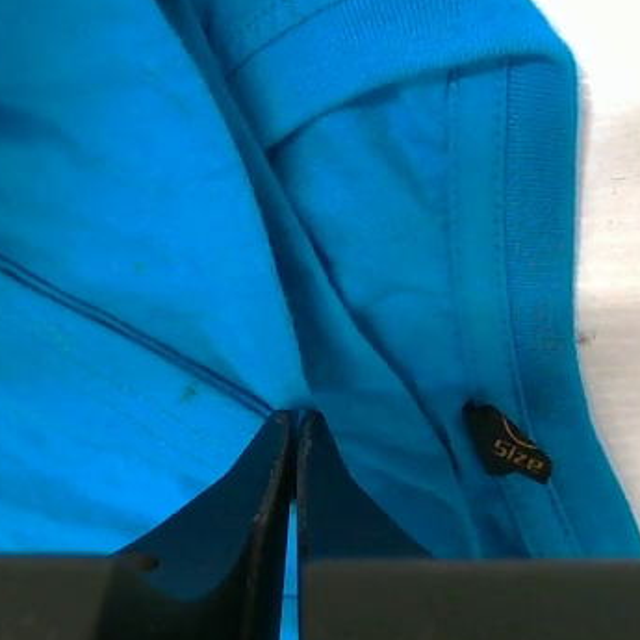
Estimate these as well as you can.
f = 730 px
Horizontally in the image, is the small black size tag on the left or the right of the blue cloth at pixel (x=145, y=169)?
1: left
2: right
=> 2
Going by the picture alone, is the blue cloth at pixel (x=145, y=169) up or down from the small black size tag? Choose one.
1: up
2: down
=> 1
